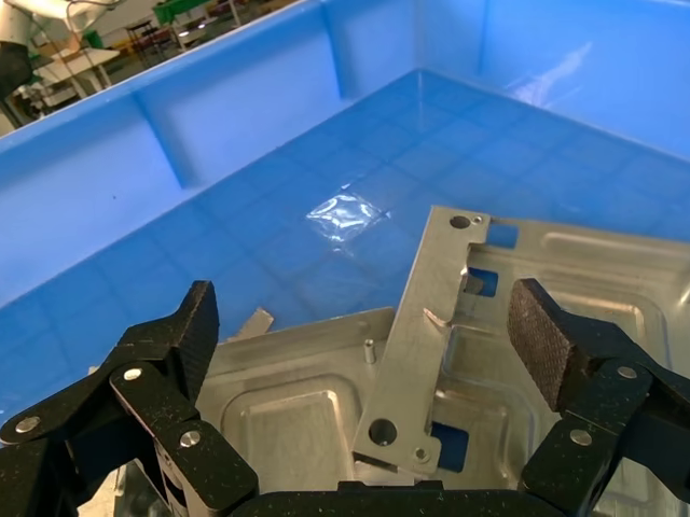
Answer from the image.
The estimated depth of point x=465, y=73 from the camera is 32 cm.
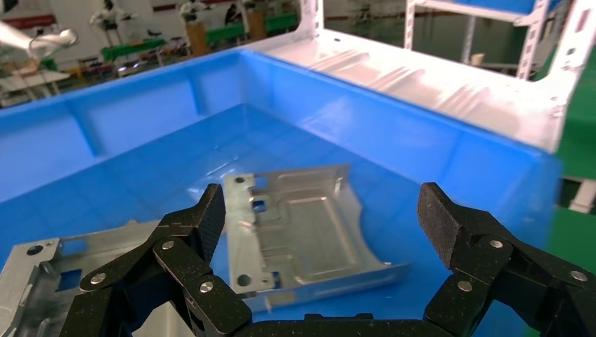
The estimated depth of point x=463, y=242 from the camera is 12 cm.
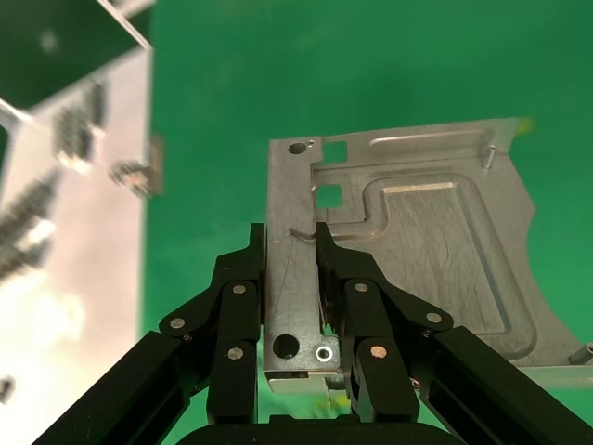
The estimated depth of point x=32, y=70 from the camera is 237 cm.
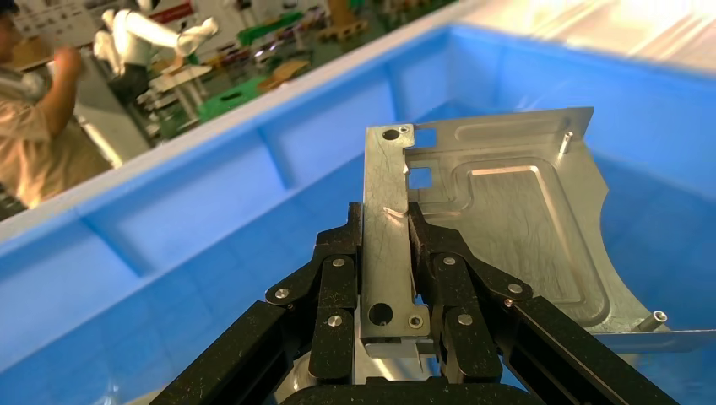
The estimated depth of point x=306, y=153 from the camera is 30 cm.
